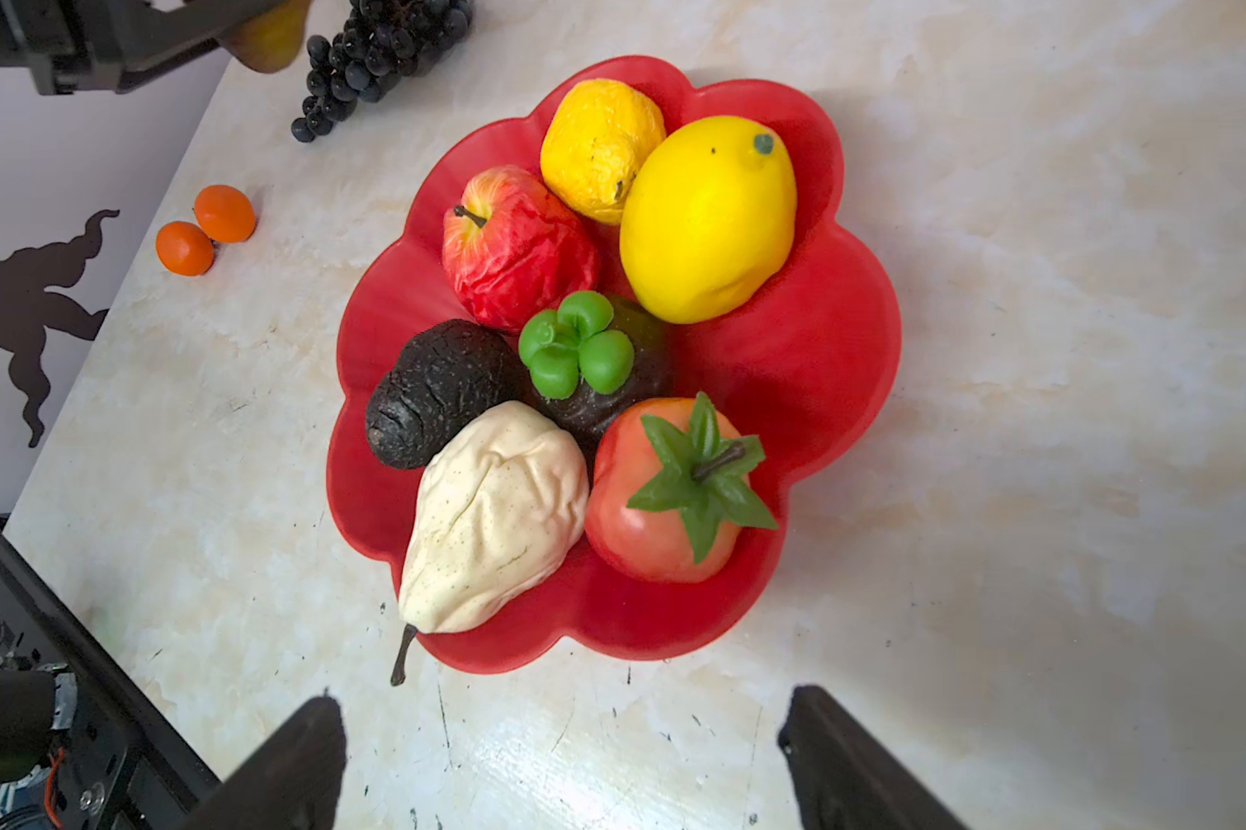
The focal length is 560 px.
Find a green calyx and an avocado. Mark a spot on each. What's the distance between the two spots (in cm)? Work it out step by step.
Green calyx: pixel (703, 488), depth ~ 17.3 cm
Avocado: pixel (455, 374), depth ~ 23.9 cm
Gap in the image plane ~ 9.7 cm
Depth gap = 23.9 - 17.3 = 6.6 cm
Distance = sqrt(gap in the image plane**2 + depth gap**2) = sqrt(9.7**2 + 6.6**2) = 11.7 cm
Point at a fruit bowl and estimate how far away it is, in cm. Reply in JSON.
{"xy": [796, 360], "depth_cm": 21.2}
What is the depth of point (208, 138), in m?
0.579
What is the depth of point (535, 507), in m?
0.207
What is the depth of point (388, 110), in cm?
43.6
